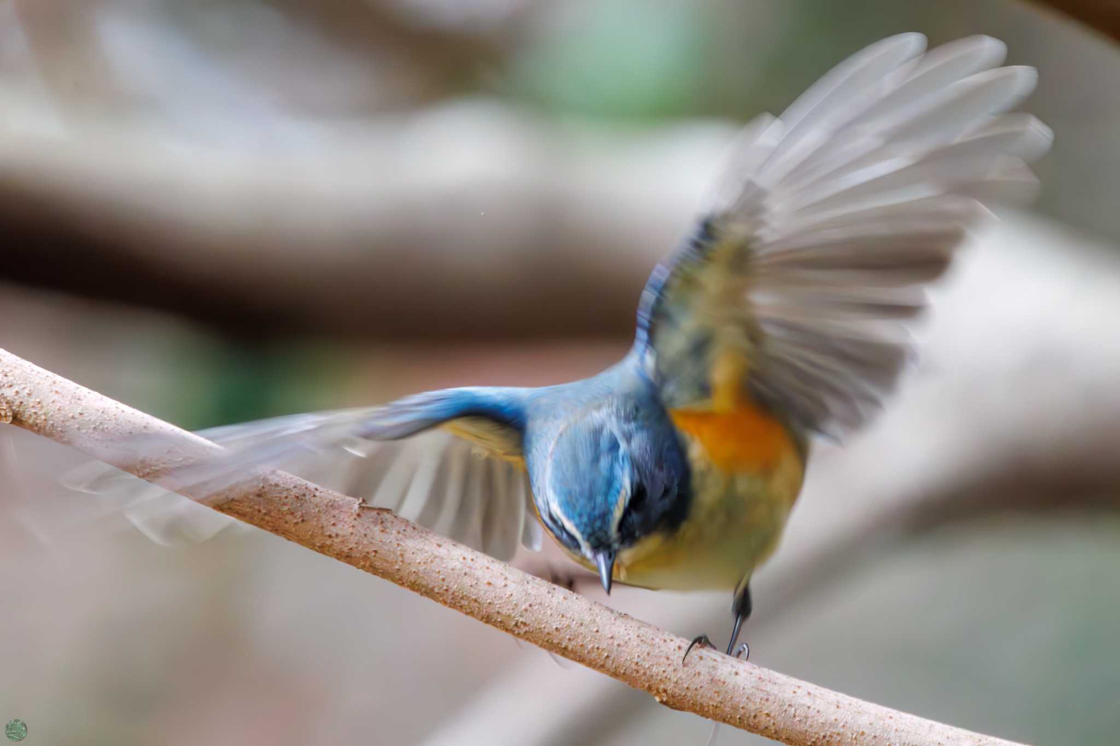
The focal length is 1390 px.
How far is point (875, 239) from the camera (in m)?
0.223
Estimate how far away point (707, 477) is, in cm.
24.5
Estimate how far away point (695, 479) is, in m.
0.243
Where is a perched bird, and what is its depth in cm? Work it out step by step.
Pixel: (705, 342)
Opposite edges: (147, 530), (1034, 121)
Size in the image = sqrt((1034 - 147)^2 + (530 - 121)^2) = 977 px
True size ≈ 16.5 cm
Depth = focal length * true size / size in the image = 1390 * 16.5 / 977 = 23.5 cm
